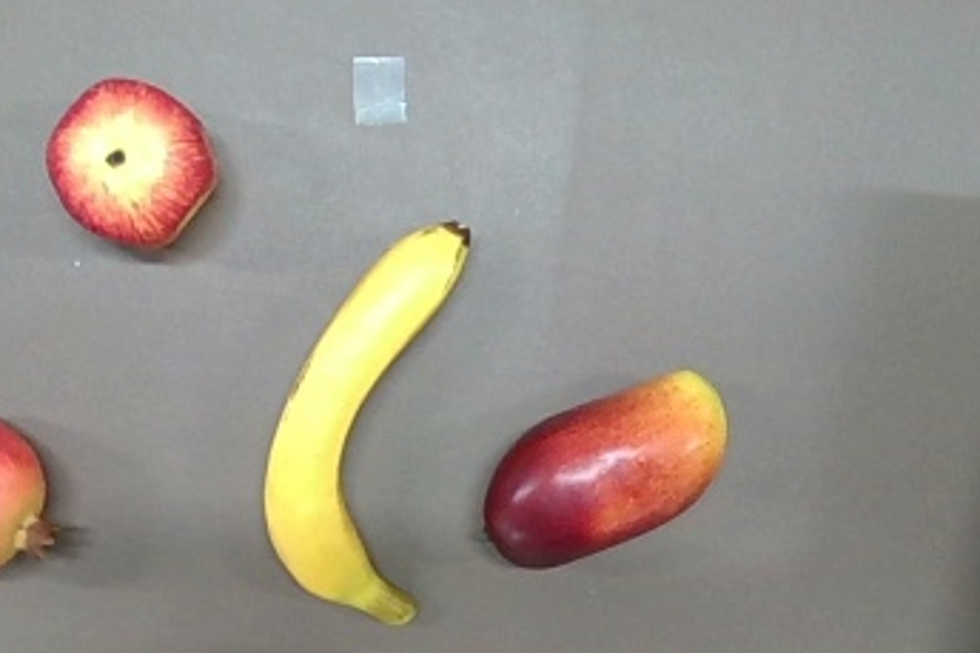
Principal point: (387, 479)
Locate the apple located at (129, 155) in 3D relative to the camera. Output x, y, z in cm, where the axes are x right, y down, z forward. [-10.6, -13.3, 45.1]
so where's the yellow banana relative to the camera? x, y, z please, in cm, axes x right, y down, z forward. [-3.5, 2.4, 50.9]
